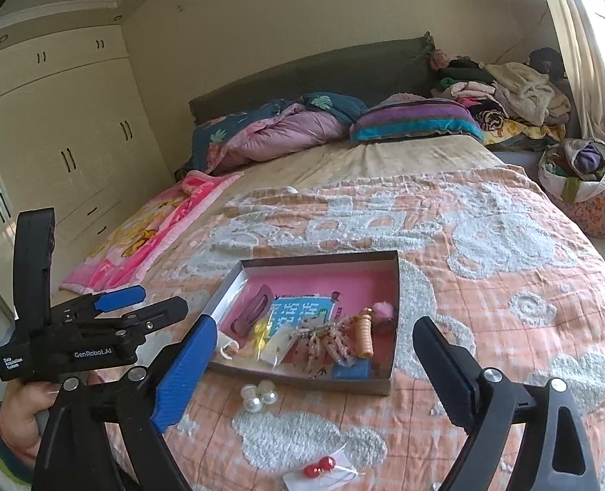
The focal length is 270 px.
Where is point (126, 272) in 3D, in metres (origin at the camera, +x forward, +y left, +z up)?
(0.708, 0.560, -0.085)

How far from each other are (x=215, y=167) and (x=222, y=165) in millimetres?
44

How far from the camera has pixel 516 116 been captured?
1039 millimetres

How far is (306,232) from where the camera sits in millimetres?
612

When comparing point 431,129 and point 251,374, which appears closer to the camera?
point 251,374

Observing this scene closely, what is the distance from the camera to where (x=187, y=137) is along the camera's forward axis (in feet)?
8.047

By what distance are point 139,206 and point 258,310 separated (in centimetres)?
258.0

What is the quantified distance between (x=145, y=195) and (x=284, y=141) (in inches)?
76.17

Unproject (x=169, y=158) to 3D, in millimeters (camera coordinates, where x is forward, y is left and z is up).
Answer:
(2666, 1532, 992)

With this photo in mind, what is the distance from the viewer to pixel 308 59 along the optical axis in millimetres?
1741

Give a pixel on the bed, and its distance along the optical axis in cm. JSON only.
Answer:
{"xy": [511, 301], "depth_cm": 27.9}

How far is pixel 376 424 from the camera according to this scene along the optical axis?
228 mm

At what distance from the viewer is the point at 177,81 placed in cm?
210.6

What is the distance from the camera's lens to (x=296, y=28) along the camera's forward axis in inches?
65.70

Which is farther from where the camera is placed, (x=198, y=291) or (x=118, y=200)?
(x=118, y=200)

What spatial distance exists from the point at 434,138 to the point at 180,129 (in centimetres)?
246.8

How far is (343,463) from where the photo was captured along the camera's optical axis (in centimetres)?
19.9

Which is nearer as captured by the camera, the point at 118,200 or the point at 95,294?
the point at 95,294
